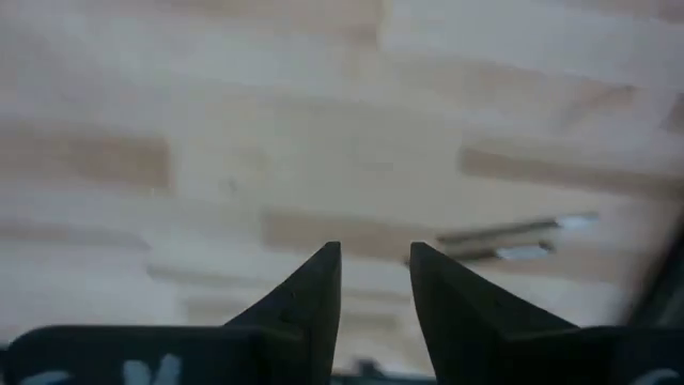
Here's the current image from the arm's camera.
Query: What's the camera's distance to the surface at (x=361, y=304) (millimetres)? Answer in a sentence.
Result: The camera sees the surface at (x=361, y=304) at a depth of 327 millimetres.
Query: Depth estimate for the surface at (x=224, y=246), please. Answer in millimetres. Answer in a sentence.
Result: The camera sees the surface at (x=224, y=246) at a depth of 300 millimetres.
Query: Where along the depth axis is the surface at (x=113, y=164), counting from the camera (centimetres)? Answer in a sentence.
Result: Looking through the camera, the surface at (x=113, y=164) is about 27.1 centimetres away.
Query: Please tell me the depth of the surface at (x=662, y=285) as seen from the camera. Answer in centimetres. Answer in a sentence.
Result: From where the picture was taken, the surface at (x=662, y=285) is about 32.1 centimetres away.
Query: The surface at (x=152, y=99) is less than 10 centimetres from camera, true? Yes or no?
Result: no
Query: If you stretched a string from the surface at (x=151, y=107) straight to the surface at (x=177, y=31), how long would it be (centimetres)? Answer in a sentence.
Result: distance from the surface at (x=151, y=107) to the surface at (x=177, y=31) is roughly 5.8 centimetres
